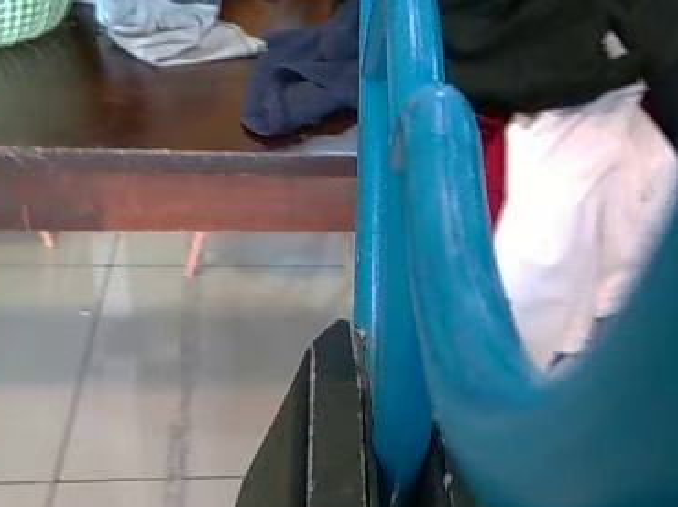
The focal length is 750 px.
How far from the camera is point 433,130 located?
0.07 meters

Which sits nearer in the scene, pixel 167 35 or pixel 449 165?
pixel 449 165

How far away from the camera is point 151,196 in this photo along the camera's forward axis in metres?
0.49

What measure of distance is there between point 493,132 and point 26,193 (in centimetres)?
30.7

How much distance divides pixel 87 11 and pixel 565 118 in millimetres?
424

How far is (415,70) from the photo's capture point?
0.09 meters

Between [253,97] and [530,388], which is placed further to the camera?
[253,97]

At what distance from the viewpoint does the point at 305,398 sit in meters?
0.08

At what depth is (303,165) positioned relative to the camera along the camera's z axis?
19.54 inches

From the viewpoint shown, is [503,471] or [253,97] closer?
[503,471]

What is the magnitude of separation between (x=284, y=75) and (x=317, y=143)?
101 mm

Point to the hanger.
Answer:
(383, 125)

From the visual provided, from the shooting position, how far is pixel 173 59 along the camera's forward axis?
61.1 cm

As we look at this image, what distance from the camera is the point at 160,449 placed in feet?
3.91

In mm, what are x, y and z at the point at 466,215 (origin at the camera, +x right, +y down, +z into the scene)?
(11, -3, 68)

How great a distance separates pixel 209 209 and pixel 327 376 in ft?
1.42

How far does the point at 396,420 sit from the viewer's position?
76mm

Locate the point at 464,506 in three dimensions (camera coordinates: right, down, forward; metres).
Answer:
(0.011, 0.023, 0.068)
